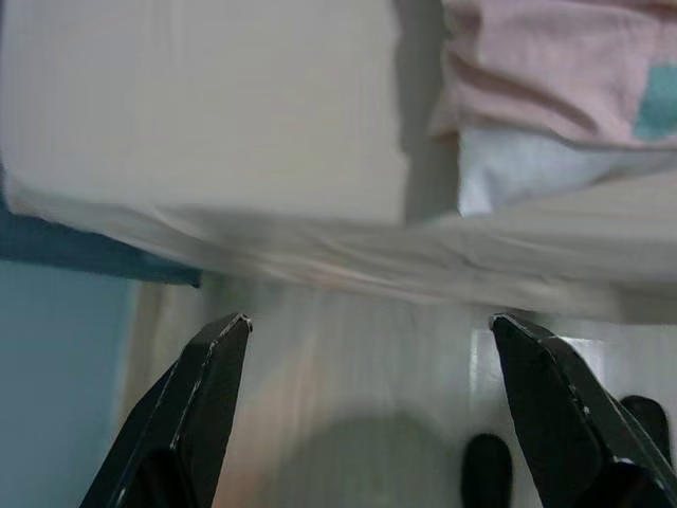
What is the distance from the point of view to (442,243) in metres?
0.282

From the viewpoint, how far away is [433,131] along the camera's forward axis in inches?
10.12

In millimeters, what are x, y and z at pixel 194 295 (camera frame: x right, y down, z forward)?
(-298, 88, 860)

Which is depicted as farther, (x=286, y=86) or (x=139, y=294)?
(x=139, y=294)

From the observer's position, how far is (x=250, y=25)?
0.290 m

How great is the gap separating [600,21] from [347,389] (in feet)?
2.158

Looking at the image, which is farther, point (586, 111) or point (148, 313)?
point (148, 313)

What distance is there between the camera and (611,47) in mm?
224

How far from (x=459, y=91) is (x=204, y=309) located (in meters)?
0.729

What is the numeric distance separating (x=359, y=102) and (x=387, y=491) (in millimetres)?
660

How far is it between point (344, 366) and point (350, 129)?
1.864 ft

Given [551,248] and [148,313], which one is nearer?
[551,248]

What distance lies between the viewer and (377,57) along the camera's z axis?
0.270 metres

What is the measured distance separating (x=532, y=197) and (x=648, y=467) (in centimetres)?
21.2

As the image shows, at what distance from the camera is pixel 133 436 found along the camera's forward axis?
69 millimetres

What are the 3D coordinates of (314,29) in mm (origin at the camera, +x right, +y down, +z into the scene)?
(-19, -145, 281)

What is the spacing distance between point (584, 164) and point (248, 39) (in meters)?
0.224

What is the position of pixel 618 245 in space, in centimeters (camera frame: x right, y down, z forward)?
(17.4, -0.4, 27.3)

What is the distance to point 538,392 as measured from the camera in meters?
0.085

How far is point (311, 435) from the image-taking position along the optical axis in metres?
0.756

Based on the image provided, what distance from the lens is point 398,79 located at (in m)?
0.265
